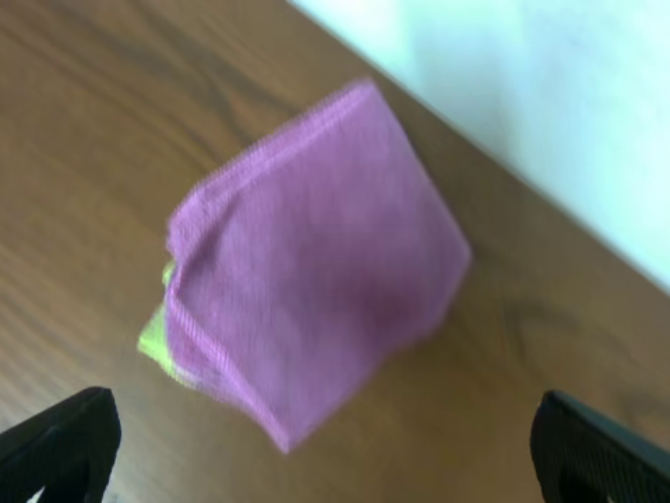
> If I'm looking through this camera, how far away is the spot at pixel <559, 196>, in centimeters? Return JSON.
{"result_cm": 37.2}
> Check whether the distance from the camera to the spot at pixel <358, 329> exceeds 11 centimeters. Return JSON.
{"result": true}
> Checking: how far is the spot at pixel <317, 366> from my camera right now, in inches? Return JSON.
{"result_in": 9.0}
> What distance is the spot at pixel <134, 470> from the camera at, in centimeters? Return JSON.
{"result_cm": 26.4}
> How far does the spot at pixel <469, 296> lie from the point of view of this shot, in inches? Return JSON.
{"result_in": 13.2}
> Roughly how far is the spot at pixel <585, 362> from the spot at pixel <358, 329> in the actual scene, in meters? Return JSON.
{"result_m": 0.217}
